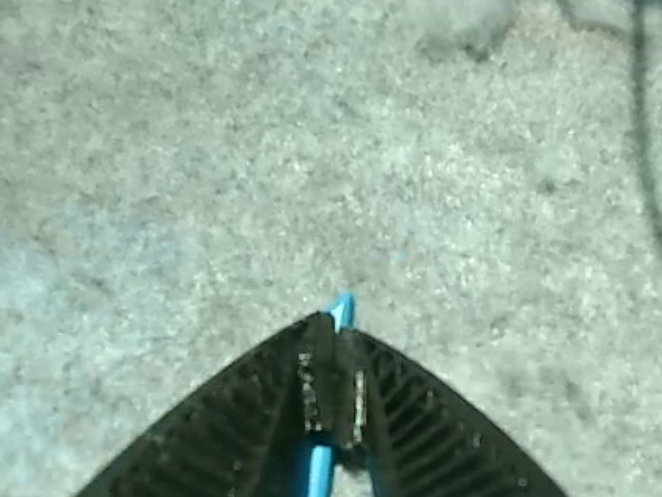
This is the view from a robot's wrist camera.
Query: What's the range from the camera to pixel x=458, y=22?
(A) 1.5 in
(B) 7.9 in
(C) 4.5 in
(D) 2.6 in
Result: (C) 4.5 in
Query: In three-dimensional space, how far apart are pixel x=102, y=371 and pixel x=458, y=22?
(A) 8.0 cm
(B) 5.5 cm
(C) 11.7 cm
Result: (A) 8.0 cm
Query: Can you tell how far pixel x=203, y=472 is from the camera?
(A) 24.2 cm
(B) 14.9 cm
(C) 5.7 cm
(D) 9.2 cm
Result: (D) 9.2 cm
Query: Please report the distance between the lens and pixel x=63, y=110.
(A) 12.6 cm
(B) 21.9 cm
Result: (A) 12.6 cm
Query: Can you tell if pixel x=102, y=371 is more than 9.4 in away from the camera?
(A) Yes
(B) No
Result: (B) No
